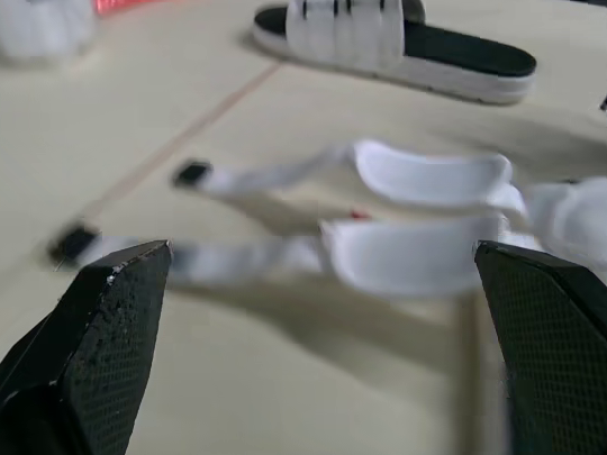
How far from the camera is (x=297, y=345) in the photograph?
180 millimetres

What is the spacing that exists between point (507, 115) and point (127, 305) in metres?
0.367

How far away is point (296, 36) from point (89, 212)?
0.240 m

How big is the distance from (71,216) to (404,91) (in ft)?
0.922

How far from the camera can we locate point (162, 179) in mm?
265

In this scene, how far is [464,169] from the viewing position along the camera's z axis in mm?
216

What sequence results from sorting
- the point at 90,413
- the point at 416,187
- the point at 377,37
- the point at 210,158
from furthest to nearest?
1. the point at 377,37
2. the point at 210,158
3. the point at 416,187
4. the point at 90,413

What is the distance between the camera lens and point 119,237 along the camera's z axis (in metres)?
0.223

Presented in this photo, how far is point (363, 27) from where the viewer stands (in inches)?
13.95

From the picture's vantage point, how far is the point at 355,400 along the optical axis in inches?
6.60

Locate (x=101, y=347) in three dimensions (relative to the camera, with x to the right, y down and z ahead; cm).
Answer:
(-3.0, 1.8, 6.5)

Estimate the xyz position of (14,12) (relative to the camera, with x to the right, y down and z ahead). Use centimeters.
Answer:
(-21.9, -16.2, 31.6)

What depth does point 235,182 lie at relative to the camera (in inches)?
10.53

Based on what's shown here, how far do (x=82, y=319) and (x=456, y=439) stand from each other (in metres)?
0.148

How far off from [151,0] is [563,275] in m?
0.540

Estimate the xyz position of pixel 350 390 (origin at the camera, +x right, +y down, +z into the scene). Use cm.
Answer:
(1.8, 6.2, 17.1)

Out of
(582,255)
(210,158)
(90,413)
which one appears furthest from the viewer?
(210,158)

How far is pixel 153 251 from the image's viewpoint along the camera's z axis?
0.090 m

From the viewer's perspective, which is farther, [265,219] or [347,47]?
[347,47]

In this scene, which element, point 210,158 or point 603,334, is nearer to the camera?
point 603,334

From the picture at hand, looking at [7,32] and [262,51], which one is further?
[262,51]

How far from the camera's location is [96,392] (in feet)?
0.208

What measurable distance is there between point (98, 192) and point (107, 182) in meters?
0.011
